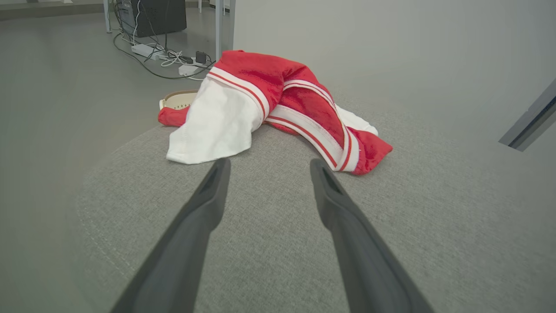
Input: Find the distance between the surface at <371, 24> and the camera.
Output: It's about 62.3cm away.
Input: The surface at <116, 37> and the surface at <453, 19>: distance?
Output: About 222.8cm, straight-line.
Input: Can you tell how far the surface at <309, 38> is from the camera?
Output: Approximately 73.6cm.
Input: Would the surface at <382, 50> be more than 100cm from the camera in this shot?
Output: nope
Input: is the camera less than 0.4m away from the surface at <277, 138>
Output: yep
